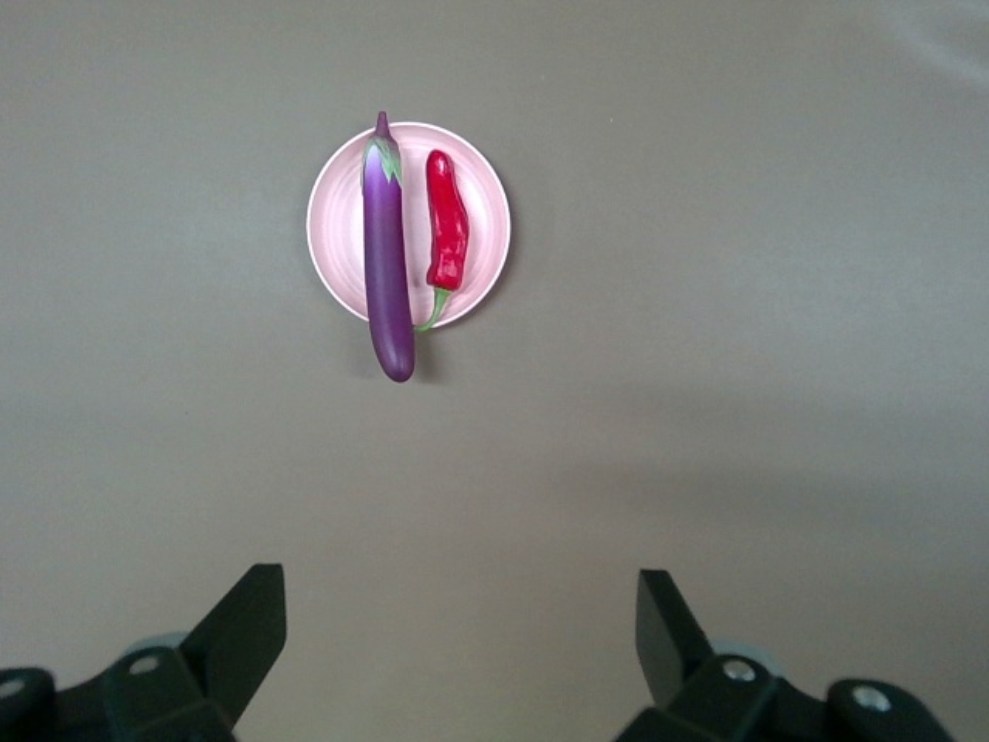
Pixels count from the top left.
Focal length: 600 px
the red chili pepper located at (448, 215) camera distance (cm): 56.6
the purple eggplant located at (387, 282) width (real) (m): 0.035
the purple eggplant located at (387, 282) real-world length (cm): 23.5
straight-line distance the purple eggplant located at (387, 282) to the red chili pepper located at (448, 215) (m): 0.087
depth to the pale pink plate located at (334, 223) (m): 0.598
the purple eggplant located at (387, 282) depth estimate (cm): 55.0
